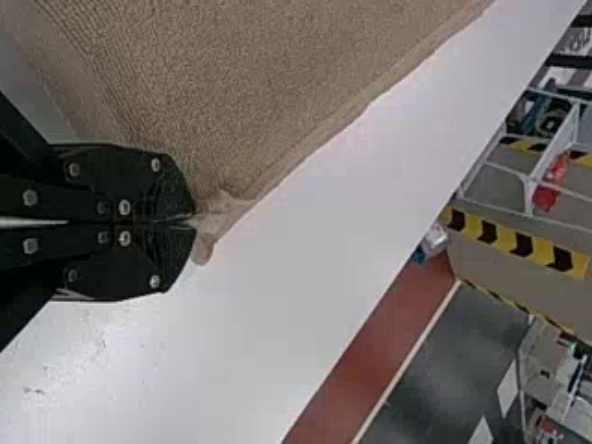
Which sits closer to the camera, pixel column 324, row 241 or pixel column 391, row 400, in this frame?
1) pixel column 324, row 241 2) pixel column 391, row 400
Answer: 1) pixel column 324, row 241
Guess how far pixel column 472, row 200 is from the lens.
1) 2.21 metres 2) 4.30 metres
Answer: 1) 2.21 metres
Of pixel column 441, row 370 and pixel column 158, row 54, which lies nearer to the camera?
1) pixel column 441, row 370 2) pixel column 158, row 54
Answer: 2) pixel column 158, row 54
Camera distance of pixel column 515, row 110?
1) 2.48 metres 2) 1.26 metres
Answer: 1) 2.48 metres
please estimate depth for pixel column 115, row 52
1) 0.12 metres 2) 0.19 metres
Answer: 2) 0.19 metres
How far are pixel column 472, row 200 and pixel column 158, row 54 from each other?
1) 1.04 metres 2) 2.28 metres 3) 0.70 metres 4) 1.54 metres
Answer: 2) 2.28 metres
